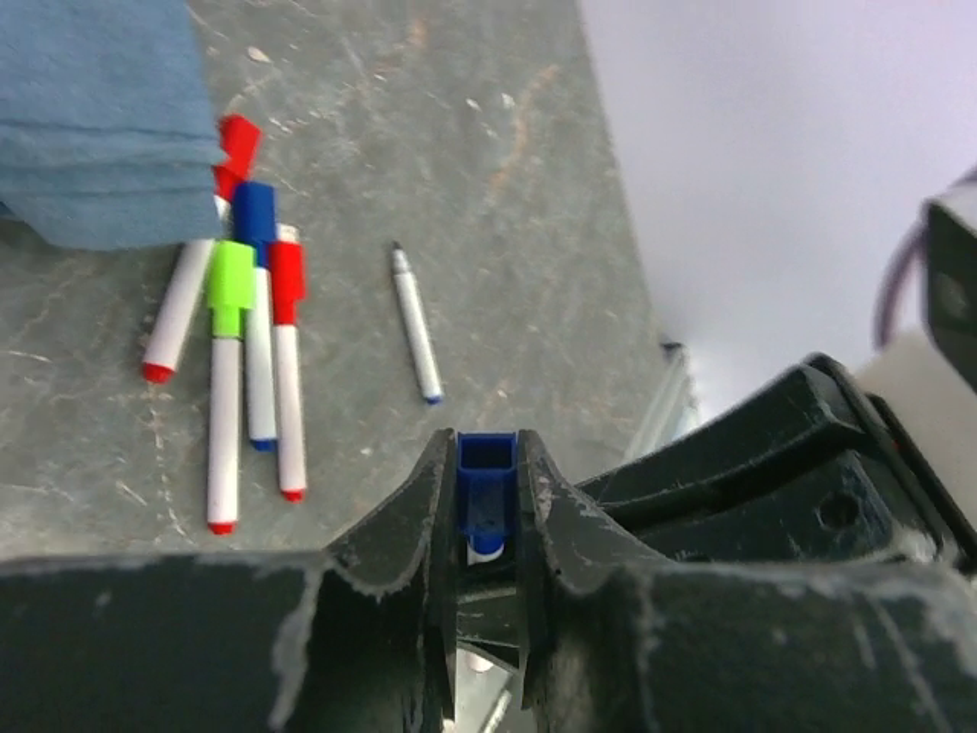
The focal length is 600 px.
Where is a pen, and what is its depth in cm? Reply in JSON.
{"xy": [232, 268], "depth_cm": 21.7}
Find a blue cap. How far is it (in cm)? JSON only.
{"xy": [252, 206], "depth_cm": 22.6}
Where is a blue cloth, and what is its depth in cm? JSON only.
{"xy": [110, 148], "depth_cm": 16.2}
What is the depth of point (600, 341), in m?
0.53
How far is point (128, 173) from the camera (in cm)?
17.2
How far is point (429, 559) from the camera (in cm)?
7.4
